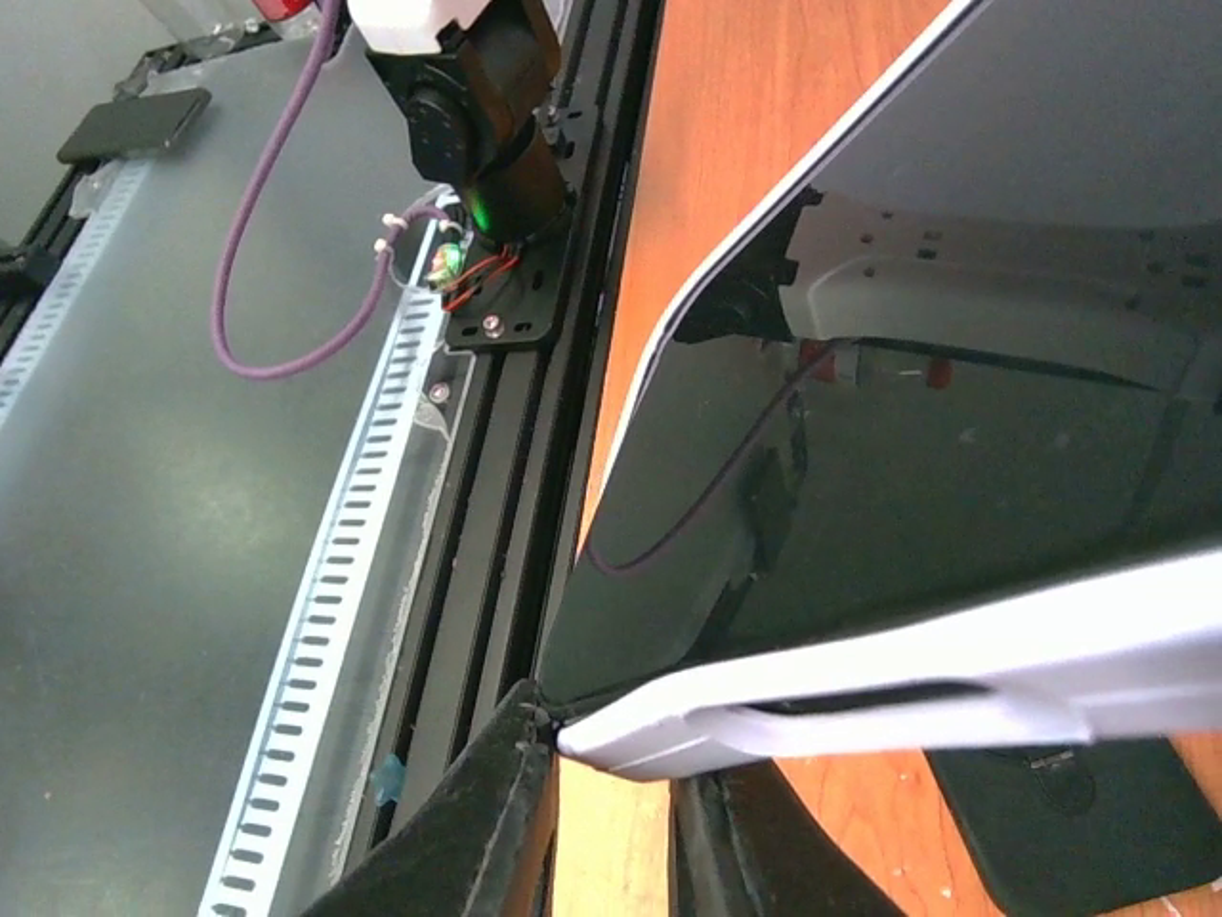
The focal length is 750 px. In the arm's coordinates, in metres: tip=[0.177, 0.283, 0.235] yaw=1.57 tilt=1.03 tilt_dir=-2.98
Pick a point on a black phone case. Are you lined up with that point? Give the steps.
Black phone case: pixel (1083, 830)
Where the gripper would land if lowered vertically: (621, 709)
Error right in the picture: about 0.102 m
Error up in the picture: about -0.004 m
Picture right, in the arm's axes = (cos(yaw), sin(yaw)) = (cos(1.57), sin(1.57)) = (0.001, 1.000)
Picture up, in the arm's axes = (-sin(yaw), cos(yaw)) = (-1.000, 0.001)
Move = error right * picture right + error up * picture up = 0.102 * (0.001, 1.000) + (-0.004) * (-1.000, 0.001) = (0.004, 0.102) m
Goal = tip + move = (0.177, 0.283) + (0.004, 0.102) = (0.181, 0.385) m
Distance to move = sqrt(0.004^2 + 0.102^2) = 0.102 m
Lined up (within 0.02 m)? 0.102 >= 0.02, so no
